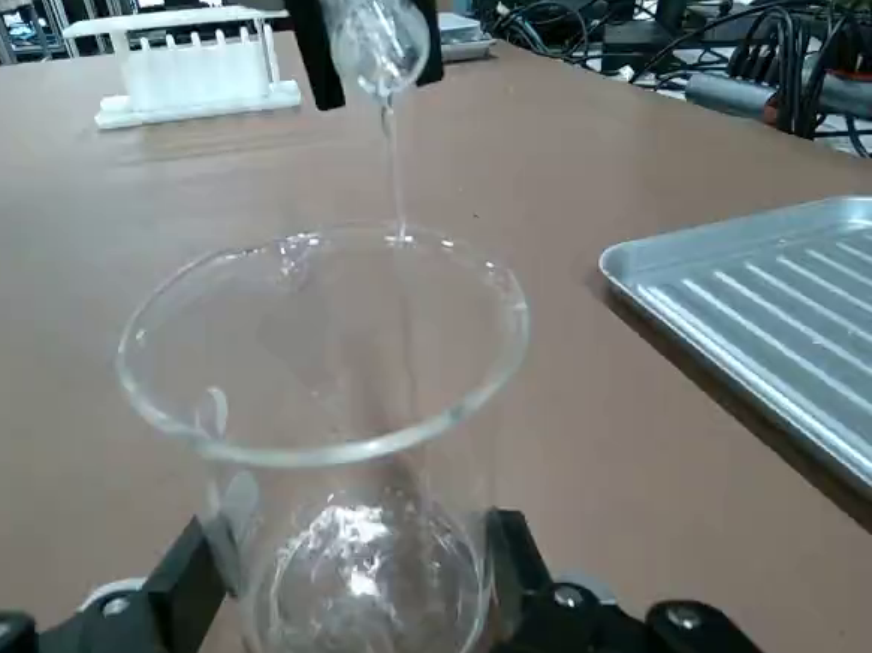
claw tip to the test tube @ [371, 29] distance	13.6 cm
